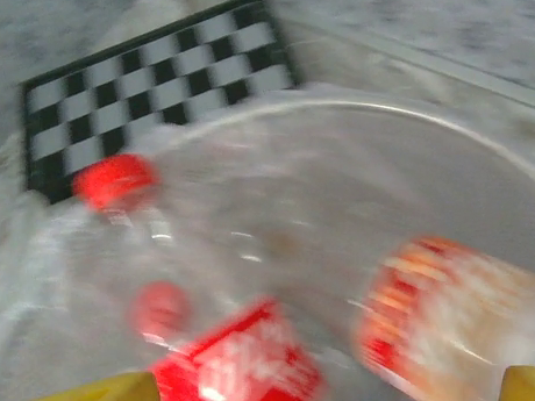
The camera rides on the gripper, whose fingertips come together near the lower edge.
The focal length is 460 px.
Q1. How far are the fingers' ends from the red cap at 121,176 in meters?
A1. 0.138

